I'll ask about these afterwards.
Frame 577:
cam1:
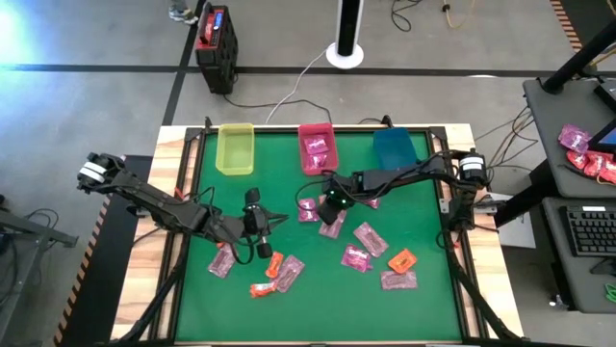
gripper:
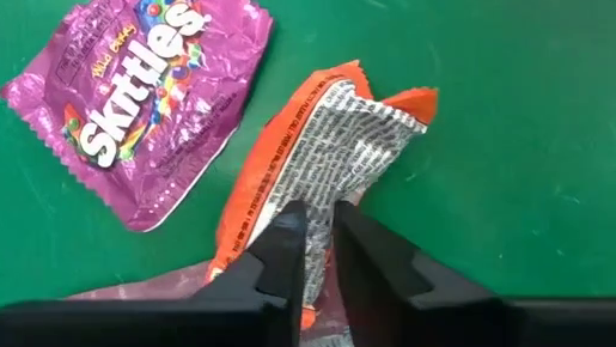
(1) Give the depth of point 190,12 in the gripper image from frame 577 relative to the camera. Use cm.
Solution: 11.7 centimeters
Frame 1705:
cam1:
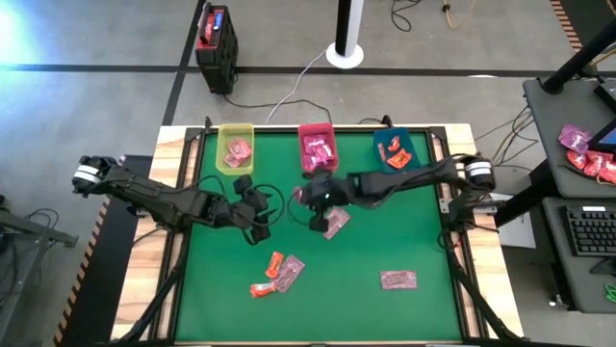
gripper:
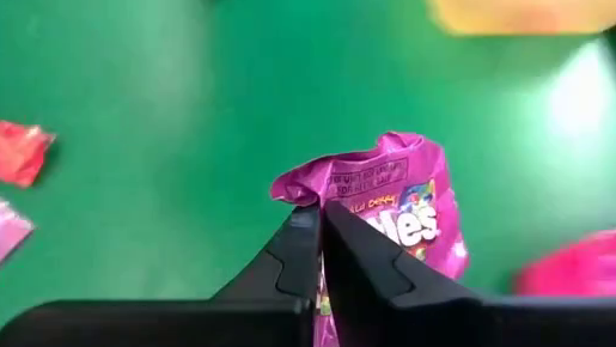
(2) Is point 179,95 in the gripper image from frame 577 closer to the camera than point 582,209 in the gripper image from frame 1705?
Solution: Yes
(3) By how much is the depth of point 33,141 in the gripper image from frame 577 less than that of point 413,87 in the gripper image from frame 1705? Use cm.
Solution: 15.2 centimeters
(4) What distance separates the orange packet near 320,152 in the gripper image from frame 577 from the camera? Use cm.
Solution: 10.1 centimeters
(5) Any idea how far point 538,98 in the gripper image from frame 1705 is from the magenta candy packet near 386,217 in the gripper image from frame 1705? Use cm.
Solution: 25.4 centimeters
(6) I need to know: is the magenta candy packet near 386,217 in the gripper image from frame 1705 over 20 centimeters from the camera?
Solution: No
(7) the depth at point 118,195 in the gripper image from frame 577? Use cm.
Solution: 12.5 centimeters
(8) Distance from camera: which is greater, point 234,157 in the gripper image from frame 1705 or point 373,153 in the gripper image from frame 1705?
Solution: Point 234,157 in the gripper image from frame 1705
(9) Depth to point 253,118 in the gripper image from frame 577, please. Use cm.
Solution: 12.3 centimeters
